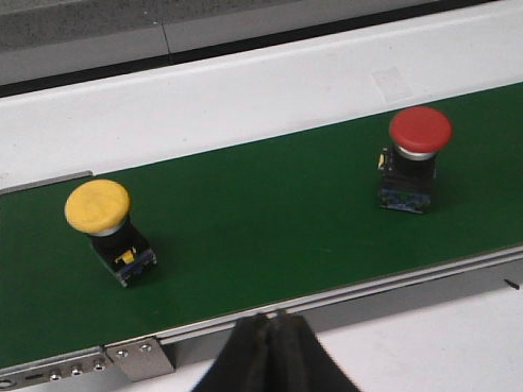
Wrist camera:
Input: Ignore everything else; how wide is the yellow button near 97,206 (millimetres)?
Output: 37
